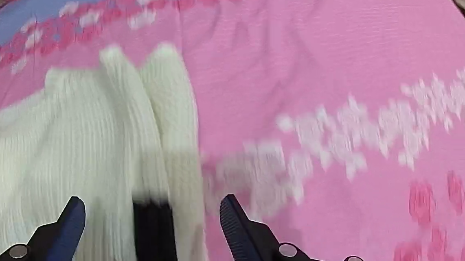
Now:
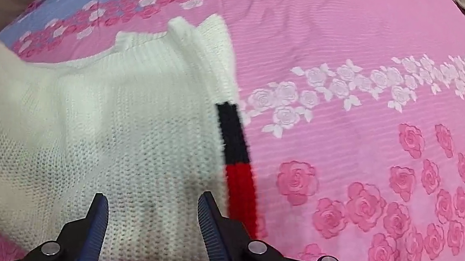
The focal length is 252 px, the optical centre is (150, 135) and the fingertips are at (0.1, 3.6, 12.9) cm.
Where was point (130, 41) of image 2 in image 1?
[62, 83]
